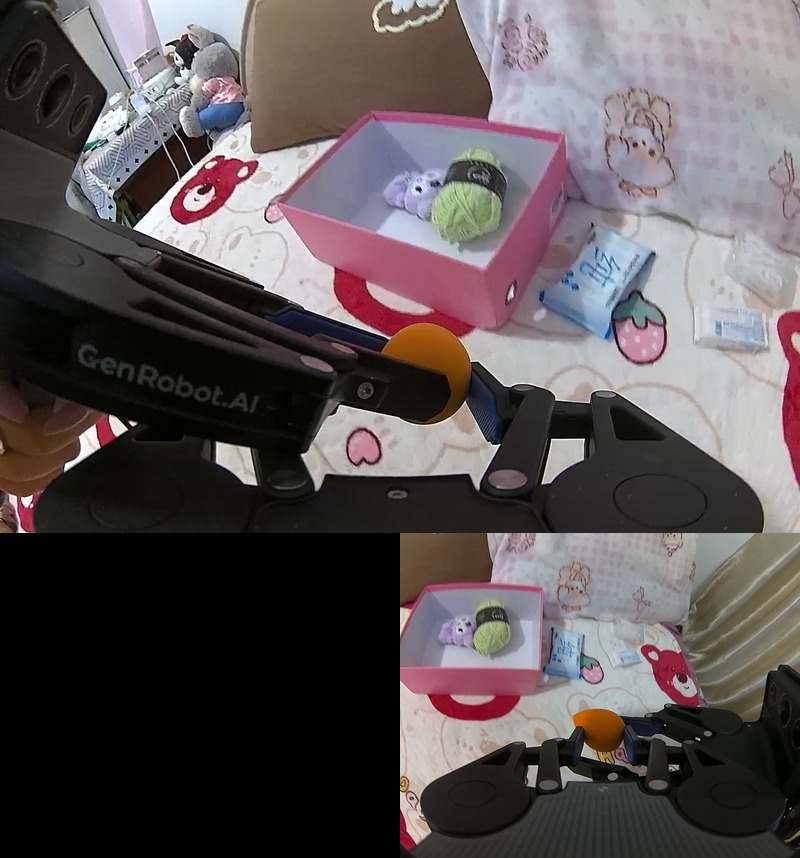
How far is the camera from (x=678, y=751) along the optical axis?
0.090 meters

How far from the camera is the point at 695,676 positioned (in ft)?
1.990

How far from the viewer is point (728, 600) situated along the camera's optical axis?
2.271 ft

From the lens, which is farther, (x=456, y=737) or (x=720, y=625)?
(x=720, y=625)

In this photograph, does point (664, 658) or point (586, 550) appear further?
point (664, 658)

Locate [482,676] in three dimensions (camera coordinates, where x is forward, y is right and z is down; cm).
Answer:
(24.6, -18.6, -1.8)

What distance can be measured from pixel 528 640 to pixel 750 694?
853 millimetres

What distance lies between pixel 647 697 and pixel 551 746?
0.406 meters

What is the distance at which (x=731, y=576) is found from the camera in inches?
25.03

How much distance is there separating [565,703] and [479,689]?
0.177 meters

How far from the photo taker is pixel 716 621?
0.785m

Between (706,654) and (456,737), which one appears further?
(706,654)

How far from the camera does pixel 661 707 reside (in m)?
0.473

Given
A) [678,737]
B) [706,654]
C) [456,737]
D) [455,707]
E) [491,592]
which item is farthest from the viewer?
[706,654]

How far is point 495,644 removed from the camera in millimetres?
315

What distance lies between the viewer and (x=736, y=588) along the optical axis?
634 millimetres

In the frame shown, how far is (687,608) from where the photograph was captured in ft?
1.989

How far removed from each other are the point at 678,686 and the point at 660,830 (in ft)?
1.765

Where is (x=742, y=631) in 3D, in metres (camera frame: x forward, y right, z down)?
(0.670, 0.662, -0.262)

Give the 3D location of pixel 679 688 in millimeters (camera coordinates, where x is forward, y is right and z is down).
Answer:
(532, 233, 2)

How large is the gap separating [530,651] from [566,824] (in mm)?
399

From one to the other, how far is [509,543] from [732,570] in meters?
0.953

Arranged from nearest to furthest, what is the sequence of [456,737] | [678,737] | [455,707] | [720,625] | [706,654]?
[678,737] → [456,737] → [455,707] → [720,625] → [706,654]
